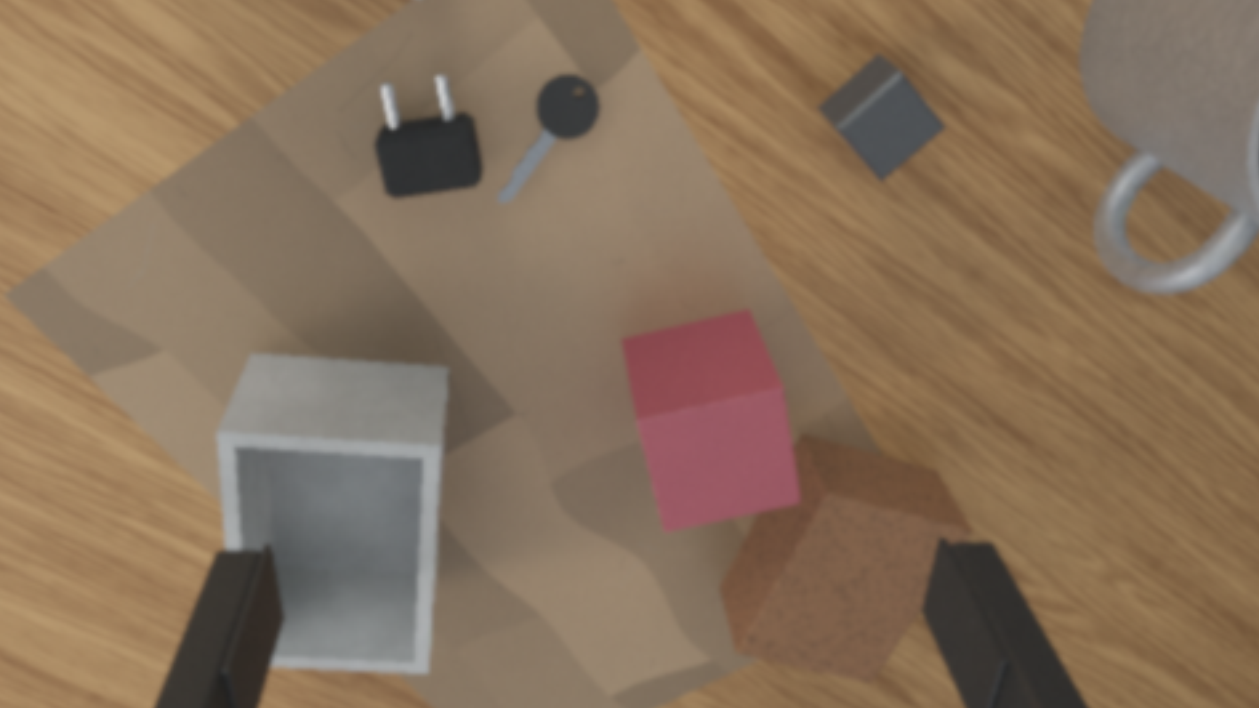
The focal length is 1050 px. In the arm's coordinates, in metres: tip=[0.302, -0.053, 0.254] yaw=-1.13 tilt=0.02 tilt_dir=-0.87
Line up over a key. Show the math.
Key: at (557, 123)
Where the gripper would land: (552, 128)
Gap right in the picture ≈ 0.002 m
Gap up in the picture ≈ 0.002 m
Picture right, in the arm's axes = (cos(yaw), sin(yaw)) = (cos(-1.13), sin(-1.13)) = (0.427, -0.904)
Picture up, in the arm's axes = (-sin(yaw), cos(yaw)) = (0.904, 0.427)
Move = gap right × picture right + gap up × picture up = 0.002 × (0.427, -0.904) + 0.002 × (0.904, 0.427) = (0.003, -0.001) m
Goal = tip + move = (0.302, -0.053) + (0.003, -0.001) = (0.305, -0.054) m
Length of the move = √(0.003² + (-0.001)²) = 0.003 m
Lined up already (within 0.02 m)? 0.003 < 0.02, so yes
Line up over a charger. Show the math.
Charger: at (427, 147)
Where the gripper would land: (552, 128)
Gap right in the picture ≈ -0.043 m
Gap up in the picture ≈ -0.001 m
Picture right, in the arm's axes = (cos(yaw), sin(yaw)) = (cos(-1.13), sin(-1.13)) = (0.427, -0.904)
Picture up, in the arm's axes = (-sin(yaw), cos(yaw)) = (0.904, 0.427)
Move = gap right × picture right + gap up × picture up = -0.043 × (0.427, -0.904) + (-0.001) × (0.904, 0.427) = (-0.019, 0.038) m
Goal = tip + move = (0.302, -0.053) + (-0.019, 0.038) = (0.283, -0.015) m
Length of the move = √((-0.019)² + 0.038²) = 0.042 m
Lined up already (within 0.02 m)? 0.042 ≥ 0.02, so no
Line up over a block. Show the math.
Block: at (712, 421)
Where the gripper would land: (552, 128)
Gap right in the picture ≈ 0.054 m
Gap up in the picture ≈ -0.086 m
Picture right, in the arm's axes = (cos(yaw), sin(yaw)) = (cos(-1.13), sin(-1.13)) = (0.427, -0.904)
Picture up, in the arm's axes = (-sin(yaw), cos(yaw)) = (0.904, 0.427)
Move = gap right × picture right + gap up × picture up = 0.054 × (0.427, -0.904) + (-0.086) × (0.904, 0.427) = (-0.055, -0.086) m
Goal = tip + move = (0.302, -0.053) + (-0.055, -0.086) = (0.247, -0.139) m
Length of the move = √((-0.055)² + (-0.086)²) = 0.102 m
Lined up already (within 0.02 m)? 0.102 ≥ 0.02, so no
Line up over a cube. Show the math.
Cube: at (882, 115)
Where the gripper would land: (552, 128)
Gap right in the picture ≈ 0.109 m
Gap up in the picture ≈ 0.011 m
Picture right, in the arm's axes = (cos(yaw), sin(yaw)) = (cos(-1.13), sin(-1.13)) = (0.427, -0.904)
Picture up, in the arm's axes = (-sin(yaw), cos(yaw)) = (0.904, 0.427)
Move = gap right × picture right + gap up × picture up = 0.109 × (0.427, -0.904) + 0.011 × (0.904, 0.427) = (0.056, -0.094) m
Goal = tip + move = (0.302, -0.053) + (0.056, -0.094) = (0.358, -0.147) m
Length of the move = √(0.056² + (-0.094)²) = 0.109 m
Lined up already (within 0.02 m)? 0.109 ≥ 0.02, so no
